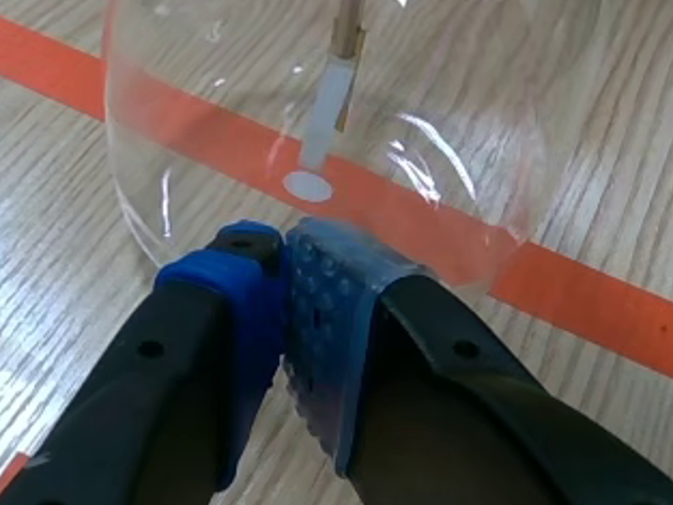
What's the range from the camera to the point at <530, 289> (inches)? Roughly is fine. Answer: The camera is 8 inches from the point at <530, 289>.
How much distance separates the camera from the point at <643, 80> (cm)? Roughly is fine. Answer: About 25 centimetres.
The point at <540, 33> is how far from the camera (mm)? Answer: Close to 256 millimetres.
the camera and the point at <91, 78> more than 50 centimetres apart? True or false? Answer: False
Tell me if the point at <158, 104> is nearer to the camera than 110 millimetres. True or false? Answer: False
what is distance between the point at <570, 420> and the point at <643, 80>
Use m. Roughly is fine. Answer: The distance is about 0.18 metres.
